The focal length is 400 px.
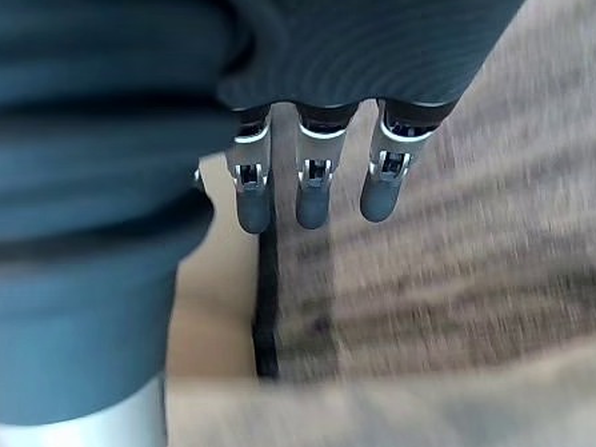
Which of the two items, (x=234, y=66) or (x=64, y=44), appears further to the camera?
(x=234, y=66)

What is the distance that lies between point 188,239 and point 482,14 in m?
0.07

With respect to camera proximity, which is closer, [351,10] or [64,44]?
[64,44]

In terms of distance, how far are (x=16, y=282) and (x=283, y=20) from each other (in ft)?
0.17

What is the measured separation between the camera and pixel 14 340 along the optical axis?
0.05 metres

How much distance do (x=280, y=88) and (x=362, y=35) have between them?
0.057 feet

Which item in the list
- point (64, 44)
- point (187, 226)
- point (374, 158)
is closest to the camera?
point (64, 44)

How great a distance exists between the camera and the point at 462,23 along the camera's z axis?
0.08 metres

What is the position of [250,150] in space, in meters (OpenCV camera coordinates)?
(-0.017, -0.026, 0.147)

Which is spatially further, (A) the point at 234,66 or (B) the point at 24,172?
(A) the point at 234,66

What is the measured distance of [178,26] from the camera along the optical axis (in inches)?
1.81

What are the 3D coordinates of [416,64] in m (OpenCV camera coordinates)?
(0.024, -0.031, 0.085)

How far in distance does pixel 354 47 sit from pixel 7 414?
0.267ft

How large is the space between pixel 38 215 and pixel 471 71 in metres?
0.09

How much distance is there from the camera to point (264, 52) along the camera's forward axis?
0.07 m

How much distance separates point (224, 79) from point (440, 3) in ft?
0.13

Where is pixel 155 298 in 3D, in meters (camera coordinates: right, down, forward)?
(-0.022, 0.011, 0.060)

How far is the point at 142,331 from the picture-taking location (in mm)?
60

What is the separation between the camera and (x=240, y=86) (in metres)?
0.07

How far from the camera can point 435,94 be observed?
97 mm

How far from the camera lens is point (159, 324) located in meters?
0.06

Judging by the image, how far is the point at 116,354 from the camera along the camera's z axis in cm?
5.8

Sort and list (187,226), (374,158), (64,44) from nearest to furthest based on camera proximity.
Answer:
(64,44) → (187,226) → (374,158)
